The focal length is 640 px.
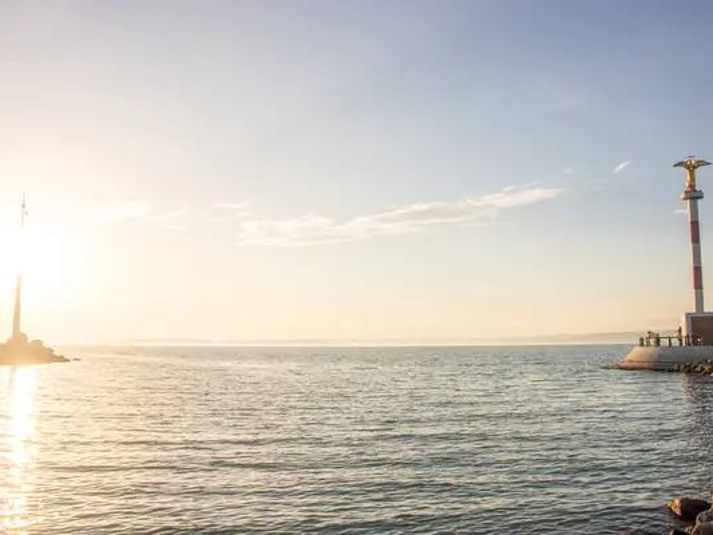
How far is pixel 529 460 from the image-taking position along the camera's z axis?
29.0 meters

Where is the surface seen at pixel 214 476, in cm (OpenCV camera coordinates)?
(-584, 862, 2643)

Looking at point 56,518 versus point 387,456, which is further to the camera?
point 387,456

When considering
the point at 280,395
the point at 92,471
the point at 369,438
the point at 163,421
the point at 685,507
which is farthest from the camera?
the point at 280,395

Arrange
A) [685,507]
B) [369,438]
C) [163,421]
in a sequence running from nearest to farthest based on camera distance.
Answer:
[685,507], [369,438], [163,421]

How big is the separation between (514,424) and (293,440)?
47.7ft

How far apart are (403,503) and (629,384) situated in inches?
2276

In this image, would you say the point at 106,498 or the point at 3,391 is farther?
the point at 3,391

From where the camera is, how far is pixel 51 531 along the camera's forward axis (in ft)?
64.2

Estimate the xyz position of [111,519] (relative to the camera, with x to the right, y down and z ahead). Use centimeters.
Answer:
(-784, 808, 2057)

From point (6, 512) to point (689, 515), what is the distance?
22509 millimetres

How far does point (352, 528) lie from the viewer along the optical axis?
19436mm

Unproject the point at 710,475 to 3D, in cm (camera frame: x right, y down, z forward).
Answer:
(1452, 853, 2633)

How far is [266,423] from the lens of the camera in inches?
1704

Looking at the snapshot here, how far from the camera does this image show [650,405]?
50522 mm

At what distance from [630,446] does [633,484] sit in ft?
29.1

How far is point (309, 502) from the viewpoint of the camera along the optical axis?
22403 millimetres

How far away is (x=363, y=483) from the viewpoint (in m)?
24.9

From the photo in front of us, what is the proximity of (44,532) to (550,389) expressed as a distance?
193 feet

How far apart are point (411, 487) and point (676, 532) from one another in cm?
939

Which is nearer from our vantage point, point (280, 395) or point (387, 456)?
point (387, 456)

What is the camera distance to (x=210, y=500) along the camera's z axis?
22696 mm

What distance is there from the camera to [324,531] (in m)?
19.2
